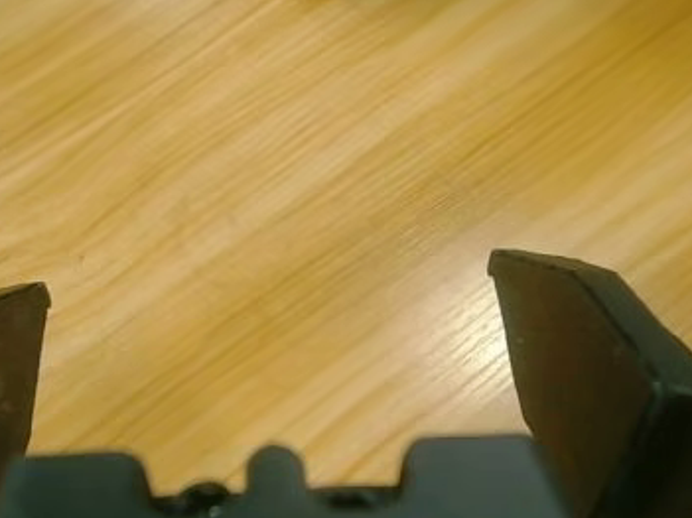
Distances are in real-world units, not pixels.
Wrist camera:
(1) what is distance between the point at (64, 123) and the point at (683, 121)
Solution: Approx. 306 mm.
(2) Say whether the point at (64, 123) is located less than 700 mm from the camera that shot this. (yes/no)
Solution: Yes.
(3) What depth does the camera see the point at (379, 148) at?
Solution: Approx. 298 mm.
